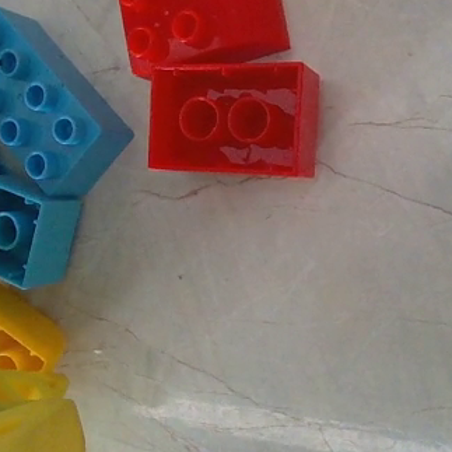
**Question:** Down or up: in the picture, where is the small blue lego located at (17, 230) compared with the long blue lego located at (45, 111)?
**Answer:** Down.

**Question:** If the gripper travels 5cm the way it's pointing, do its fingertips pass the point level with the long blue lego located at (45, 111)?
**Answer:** Nope.

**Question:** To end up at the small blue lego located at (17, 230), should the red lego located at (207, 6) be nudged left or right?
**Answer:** Left.

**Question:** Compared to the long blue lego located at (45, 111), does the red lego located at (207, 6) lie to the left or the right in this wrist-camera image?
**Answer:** Right.

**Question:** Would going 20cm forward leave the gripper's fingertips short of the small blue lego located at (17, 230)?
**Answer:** Nope.

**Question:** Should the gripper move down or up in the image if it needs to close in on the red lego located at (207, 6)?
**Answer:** Up.

